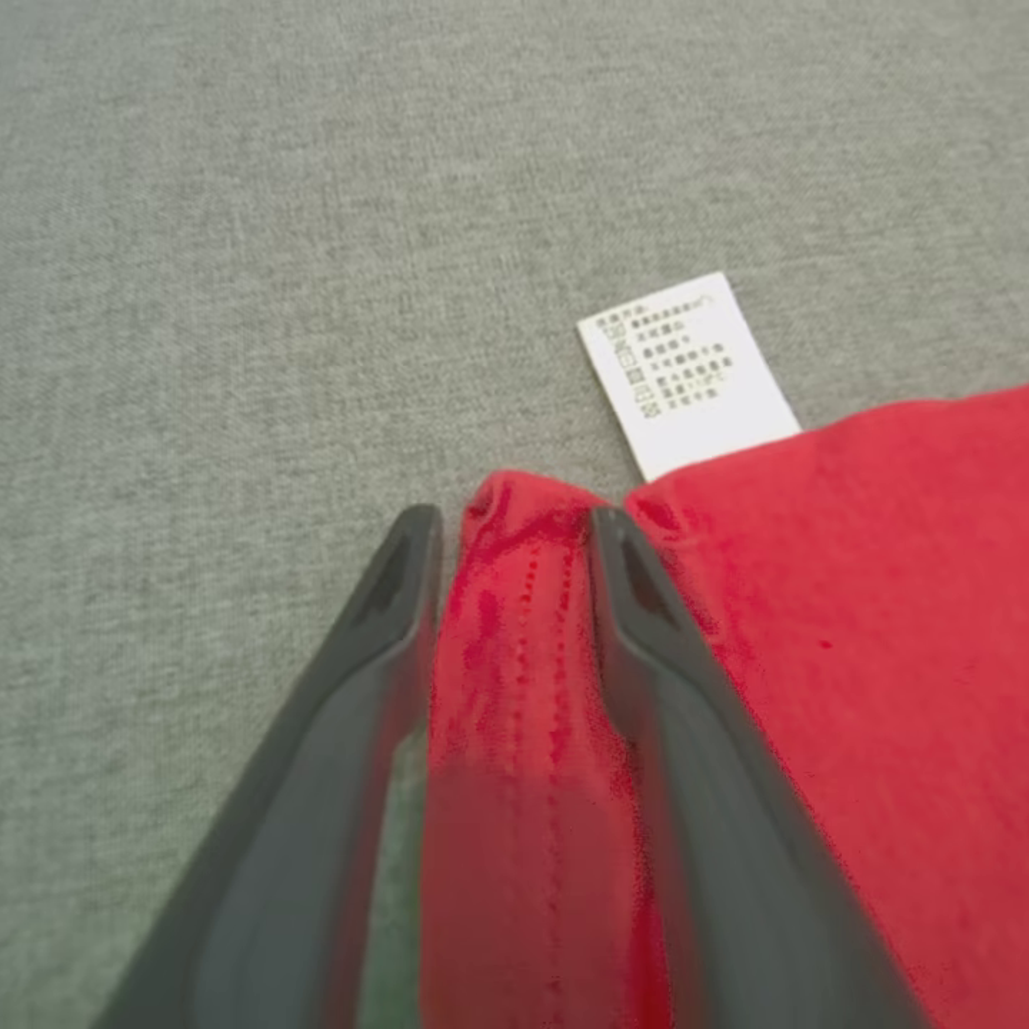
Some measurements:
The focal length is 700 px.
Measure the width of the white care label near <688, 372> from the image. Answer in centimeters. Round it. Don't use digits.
Three centimetres
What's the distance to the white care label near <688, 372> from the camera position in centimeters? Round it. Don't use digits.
Eleven centimetres
